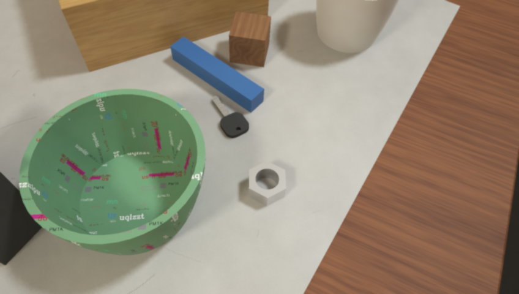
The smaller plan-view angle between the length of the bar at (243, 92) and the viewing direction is 53 deg.
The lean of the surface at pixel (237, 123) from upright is 90 deg.
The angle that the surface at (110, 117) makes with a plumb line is 11 deg.
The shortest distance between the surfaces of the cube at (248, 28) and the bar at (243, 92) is 1.5 cm.
